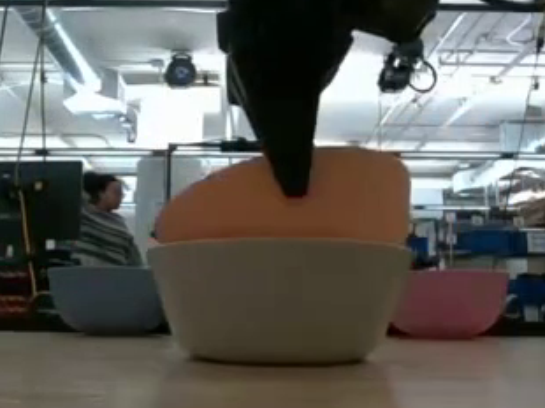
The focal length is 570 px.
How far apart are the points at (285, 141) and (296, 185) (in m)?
0.023
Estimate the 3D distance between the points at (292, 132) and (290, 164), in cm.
1.6
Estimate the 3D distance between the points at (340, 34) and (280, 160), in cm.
6.6
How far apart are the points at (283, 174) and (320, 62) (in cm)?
5.7
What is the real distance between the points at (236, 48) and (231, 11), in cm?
4.1
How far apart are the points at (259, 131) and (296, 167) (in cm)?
2.7
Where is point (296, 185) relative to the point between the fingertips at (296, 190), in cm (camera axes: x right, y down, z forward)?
-0.1, -0.2, -0.6
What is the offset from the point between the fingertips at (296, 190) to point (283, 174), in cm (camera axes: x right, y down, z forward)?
-0.7, -0.7, -0.7
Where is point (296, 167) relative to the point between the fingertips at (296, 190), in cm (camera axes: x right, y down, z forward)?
-0.1, -1.1, -0.8
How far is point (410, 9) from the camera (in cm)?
29.4
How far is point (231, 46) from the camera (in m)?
0.267
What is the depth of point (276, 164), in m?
0.290
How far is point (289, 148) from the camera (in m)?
0.288
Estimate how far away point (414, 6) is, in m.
0.290
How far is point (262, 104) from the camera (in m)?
0.282
